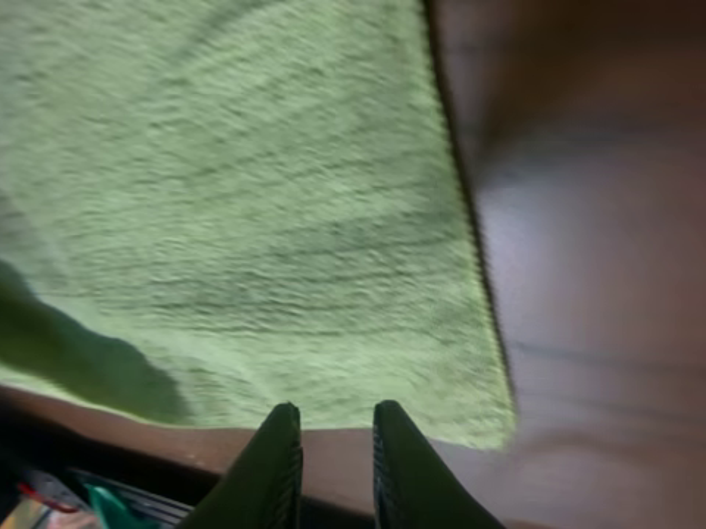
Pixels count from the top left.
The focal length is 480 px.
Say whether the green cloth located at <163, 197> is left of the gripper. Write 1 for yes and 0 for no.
1
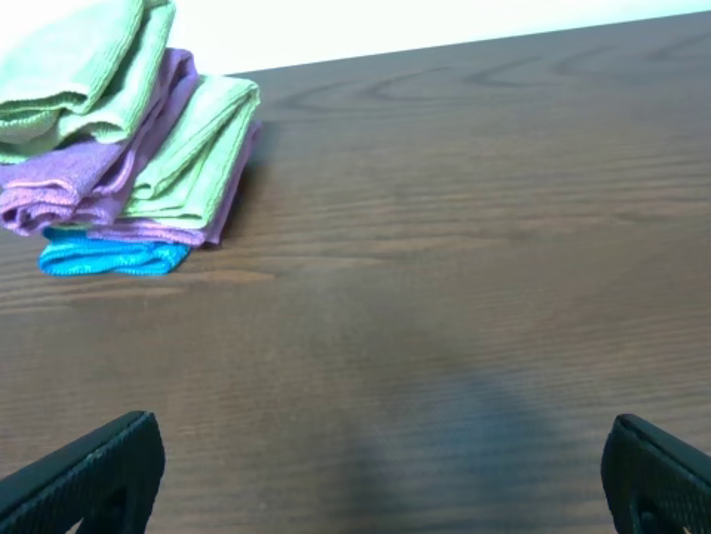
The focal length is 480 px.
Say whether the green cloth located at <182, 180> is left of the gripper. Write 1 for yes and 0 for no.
1
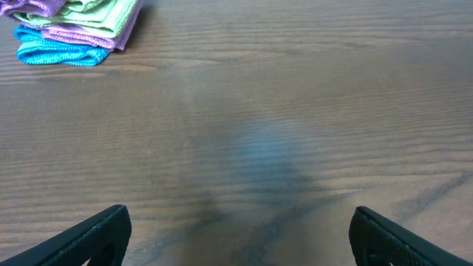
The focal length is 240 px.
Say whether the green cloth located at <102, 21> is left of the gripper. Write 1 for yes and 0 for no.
1
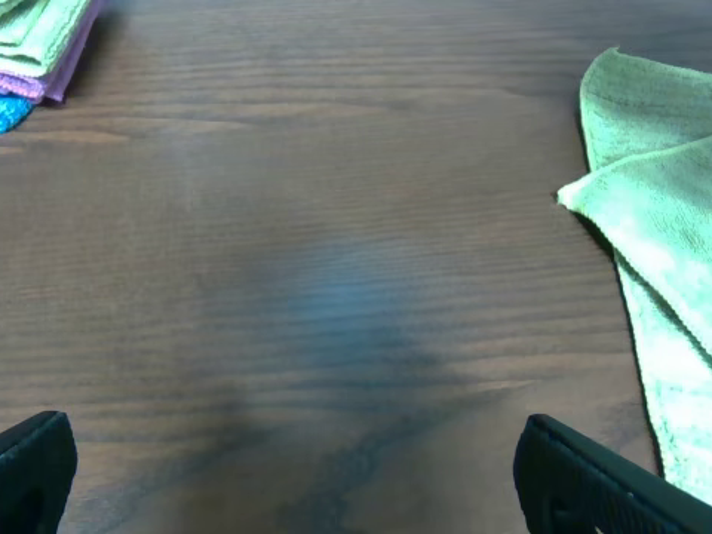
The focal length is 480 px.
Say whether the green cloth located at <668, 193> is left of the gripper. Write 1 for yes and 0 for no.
0
